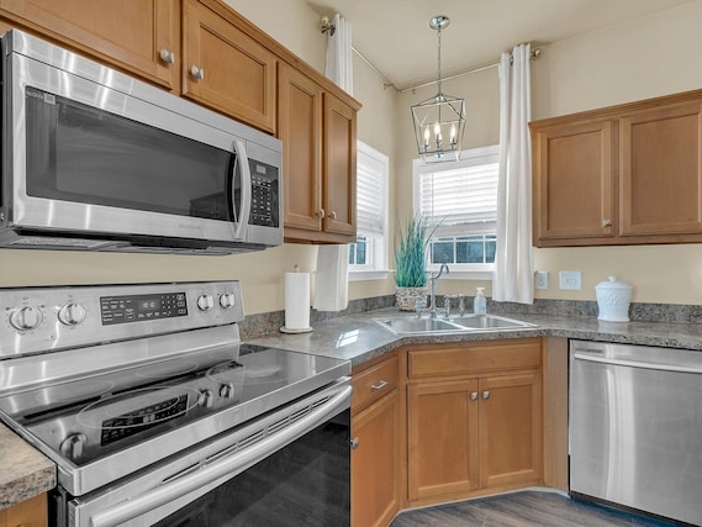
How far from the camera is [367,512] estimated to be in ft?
5.50

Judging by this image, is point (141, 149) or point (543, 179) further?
point (543, 179)

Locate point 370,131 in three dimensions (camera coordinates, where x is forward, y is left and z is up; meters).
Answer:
(2.95, -0.15, 0.98)

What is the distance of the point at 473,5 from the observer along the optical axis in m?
2.28

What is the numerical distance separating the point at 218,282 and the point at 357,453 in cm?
89

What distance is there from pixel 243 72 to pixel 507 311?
2.22 metres

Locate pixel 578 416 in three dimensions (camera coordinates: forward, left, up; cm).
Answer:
(205, -118, -80)

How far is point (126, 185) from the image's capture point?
1054 mm

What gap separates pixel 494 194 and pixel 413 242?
70cm

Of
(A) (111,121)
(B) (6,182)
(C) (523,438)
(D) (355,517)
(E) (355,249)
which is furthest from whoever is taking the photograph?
(E) (355,249)

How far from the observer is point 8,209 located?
2.82ft

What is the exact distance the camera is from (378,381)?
1.76 metres

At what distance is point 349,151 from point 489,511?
199 cm

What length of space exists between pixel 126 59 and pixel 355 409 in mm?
1382

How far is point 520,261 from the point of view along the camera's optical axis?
2629mm

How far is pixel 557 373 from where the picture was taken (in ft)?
6.94

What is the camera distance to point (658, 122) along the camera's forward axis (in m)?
2.10

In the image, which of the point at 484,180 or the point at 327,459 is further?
the point at 484,180

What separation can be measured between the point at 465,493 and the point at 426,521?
256 mm

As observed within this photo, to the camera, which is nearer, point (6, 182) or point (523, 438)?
point (6, 182)

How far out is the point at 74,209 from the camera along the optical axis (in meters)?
0.94

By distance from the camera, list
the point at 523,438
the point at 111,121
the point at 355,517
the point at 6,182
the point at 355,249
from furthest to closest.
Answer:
the point at 355,249, the point at 523,438, the point at 355,517, the point at 111,121, the point at 6,182

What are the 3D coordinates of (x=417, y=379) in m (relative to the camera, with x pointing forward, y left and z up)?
(1.98, -0.33, -0.58)
